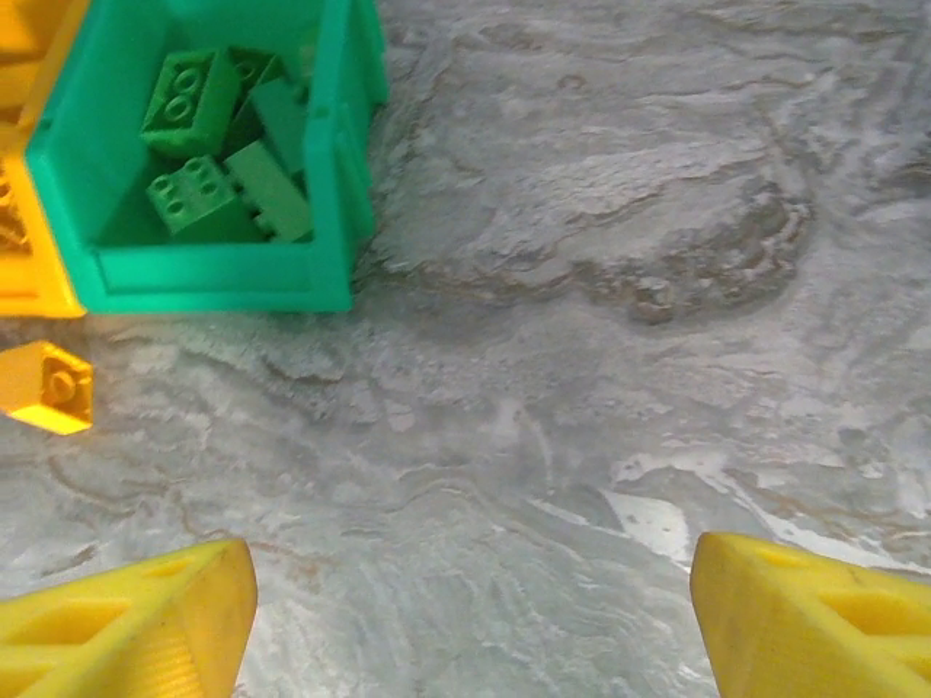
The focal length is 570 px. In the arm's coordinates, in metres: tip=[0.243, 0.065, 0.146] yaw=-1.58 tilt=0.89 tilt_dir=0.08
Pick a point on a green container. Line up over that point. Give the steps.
Green container: pixel (218, 275)
Spot straight below the gripper: (513, 595)
Gap right in the picture ~ -0.115 m
Gap up in the picture ~ 0.124 m
Picture right, in the arm's axes = (cos(yaw), sin(yaw)) = (cos(-1.58), sin(-1.58)) = (-0.009, -1.000)
Picture up, in the arm's axes = (-sin(yaw), cos(yaw)) = (1.000, -0.009)
Move = gap right * picture right + gap up * picture up = -0.115 * (-0.009, -1.000) + 0.124 * (1.000, -0.009) = (0.125, 0.114) m
New position = tip + move = (0.243, 0.065) + (0.125, 0.114) = (0.368, 0.179) m
Length of the move = sqrt(0.125**2 + 0.114**2) = 0.169 m
Lined up already (within 0.02 m)? 0.169 >= 0.02, so no
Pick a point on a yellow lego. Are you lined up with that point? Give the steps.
Yellow lego: pixel (42, 388)
Spot straight below the gripper: (513, 595)
Gap right in the picture ~ -0.191 m
Gap up in the picture ~ 0.081 m
Picture right, in the arm's axes = (cos(yaw), sin(yaw)) = (cos(-1.58), sin(-1.58)) = (-0.009, -1.000)
Picture up, in the arm's axes = (-sin(yaw), cos(yaw)) = (1.000, -0.009)
Move = gap right * picture right + gap up * picture up = -0.191 * (-0.009, -1.000) + 0.081 * (1.000, -0.009) = (0.083, 0.190) m
New position = tip + move = (0.243, 0.065) + (0.083, 0.190) = (0.326, 0.255) m
Length of the move = sqrt(0.083**2 + 0.190**2) = 0.207 m
Lined up (within 0.02 m)? 0.207 >= 0.02, so no
